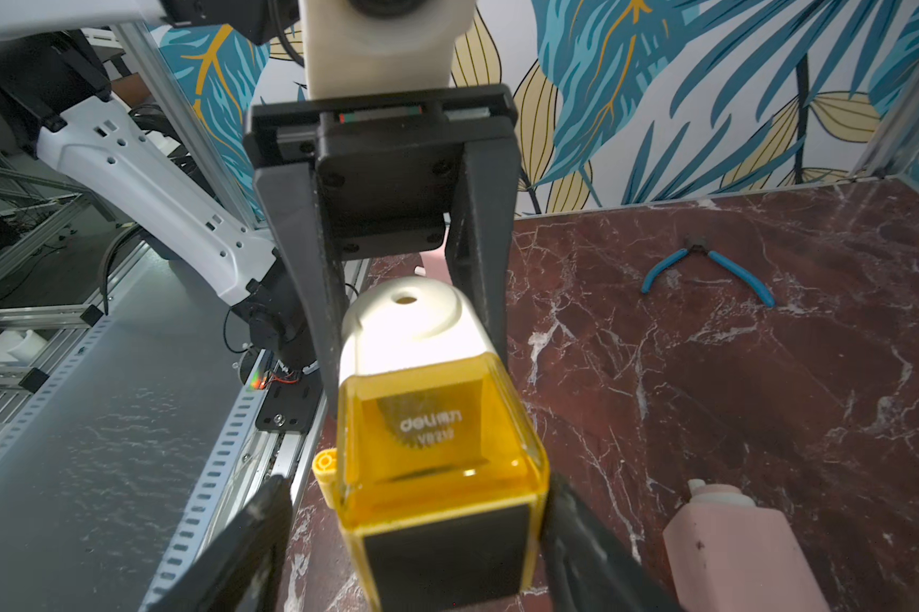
> gripper-frame offset to the yellow pencil sharpener?
[A] 0.4 cm right; 2.0 cm up; 1.1 cm back [B] 0.4 cm right; 2.0 cm down; 1.1 cm back
[A] 0.4 cm right; 2.0 cm up; 1.1 cm back
